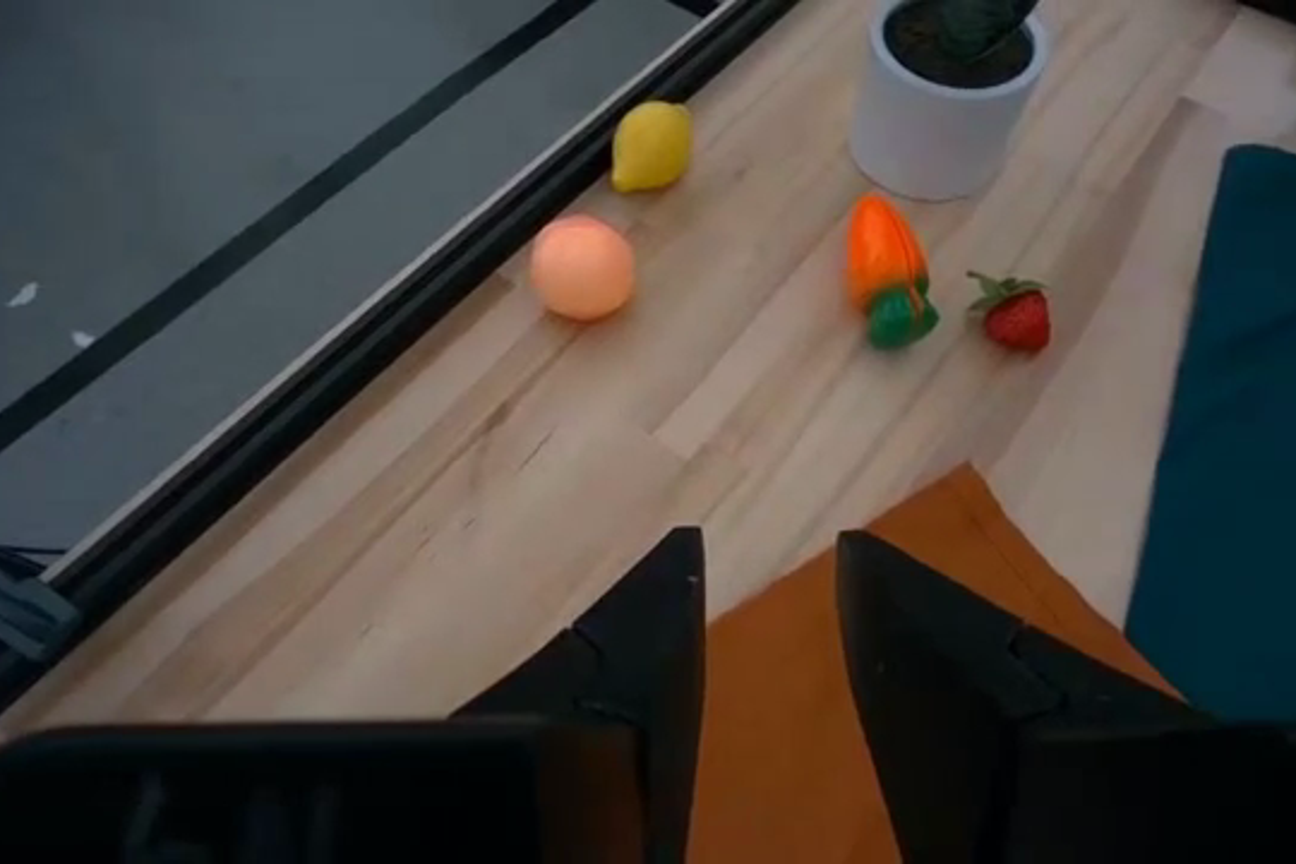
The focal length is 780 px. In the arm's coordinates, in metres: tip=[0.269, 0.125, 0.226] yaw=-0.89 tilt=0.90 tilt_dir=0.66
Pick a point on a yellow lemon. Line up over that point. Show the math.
Yellow lemon: at (649, 147)
Spot straight below the gripper: (716, 792)
Gap right in the picture: about -0.038 m
Gap up in the picture: about 0.325 m
Picture right, in the arm's axes = (cos(yaw), sin(yaw)) = (cos(-0.89), sin(-0.89)) = (0.629, -0.777)
Picture up, in the arm's axes = (-sin(yaw), cos(yaw)) = (0.777, 0.629)
Move = gap right * picture right + gap up * picture up = -0.038 * (0.629, -0.777) + 0.325 * (0.777, 0.629) = (0.229, 0.234) m
Goal = tip + move = (0.269, 0.125) + (0.229, 0.234) = (0.498, 0.359) m
Distance to move = sqrt(0.229^2 + 0.234^2) = 0.327 m
Lined up to begin with (within 0.02 m)? 0.327 >= 0.02, so no
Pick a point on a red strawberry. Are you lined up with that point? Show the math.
Red strawberry: at (1016, 313)
Spot straight below the gripper: (716, 792)
Gap right in the picture: about 0.152 m
Gap up in the picture: about 0.219 m
Picture right, in the arm's axes = (cos(yaw), sin(yaw)) = (cos(-0.89), sin(-0.89)) = (0.629, -0.777)
Picture up, in the arm's axes = (-sin(yaw), cos(yaw)) = (0.777, 0.629)
Move = gap right * picture right + gap up * picture up = 0.152 * (0.629, -0.777) + 0.219 * (0.777, 0.629) = (0.266, 0.020) m
Goal = tip + move = (0.269, 0.125) + (0.266, 0.020) = (0.535, 0.145) m
Distance to move = sqrt(0.266^2 + 0.020^2) = 0.267 m
Lined up (within 0.02 m)? 0.267 >= 0.02, so no
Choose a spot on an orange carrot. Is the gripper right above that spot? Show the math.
Orange carrot: at (884, 248)
Spot straight below the gripper: (716, 792)
Gap right in the picture: about 0.085 m
Gap up in the picture: about 0.250 m
Picture right, in the arm's axes = (cos(yaw), sin(yaw)) = (cos(-0.89), sin(-0.89)) = (0.629, -0.777)
Picture up, in the arm's axes = (-sin(yaw), cos(yaw)) = (0.777, 0.629)
Move = gap right * picture right + gap up * picture up = 0.085 * (0.629, -0.777) + 0.250 * (0.777, 0.629) = (0.248, 0.091) m
Goal = tip + move = (0.269, 0.125) + (0.248, 0.091) = (0.517, 0.216) m
Distance to move = sqrt(0.248^2 + 0.091^2) = 0.264 m
Lined up (within 0.02 m)? 0.264 >= 0.02, so no
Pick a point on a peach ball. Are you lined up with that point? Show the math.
Peach ball: at (584, 267)
Spot straight below the gripper: (716, 792)
Gap right in the picture: about -0.066 m
Gap up in the picture: about 0.232 m
Picture right, in the arm's axes = (cos(yaw), sin(yaw)) = (cos(-0.89), sin(-0.89)) = (0.629, -0.777)
Picture up, in the arm's axes = (-sin(yaw), cos(yaw)) = (0.777, 0.629)
Move = gap right * picture right + gap up * picture up = -0.066 * (0.629, -0.777) + 0.232 * (0.777, 0.629) = (0.139, 0.197) m
Goal = tip + move = (0.269, 0.125) + (0.139, 0.197) = (0.408, 0.322) m
Distance to move = sqrt(0.139^2 + 0.197^2) = 0.241 m
Lined up (within 0.02 m)? 0.241 >= 0.02, so no
